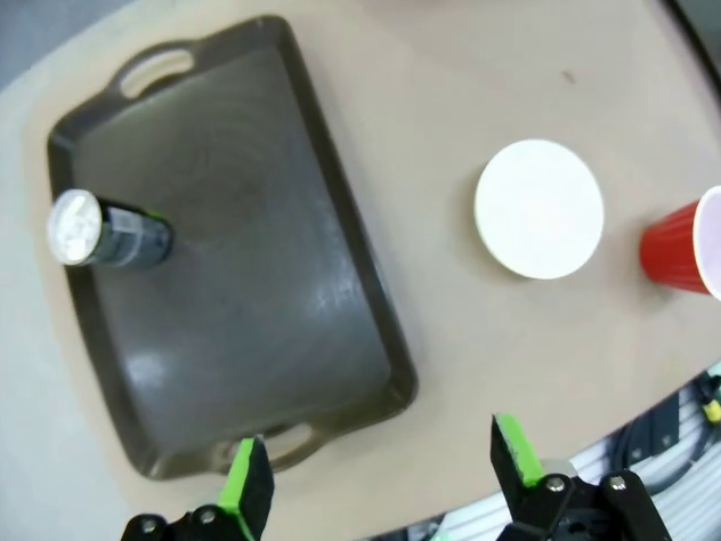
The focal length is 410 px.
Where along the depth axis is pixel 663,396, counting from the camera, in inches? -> 14.2in
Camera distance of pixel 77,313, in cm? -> 32.8cm
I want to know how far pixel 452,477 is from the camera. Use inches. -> 14.3in
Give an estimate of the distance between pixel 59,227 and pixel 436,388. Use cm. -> 34.4cm
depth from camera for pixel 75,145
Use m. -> 0.338m
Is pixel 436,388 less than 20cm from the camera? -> no
